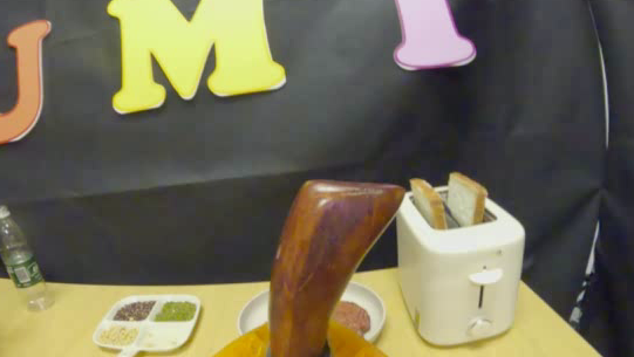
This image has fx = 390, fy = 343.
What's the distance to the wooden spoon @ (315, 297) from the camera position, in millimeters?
97 mm.
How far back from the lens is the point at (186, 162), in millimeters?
732 mm.
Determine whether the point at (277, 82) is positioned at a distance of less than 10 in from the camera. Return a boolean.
False
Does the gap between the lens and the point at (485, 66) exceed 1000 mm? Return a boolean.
False
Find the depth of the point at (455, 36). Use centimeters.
70.9 cm.
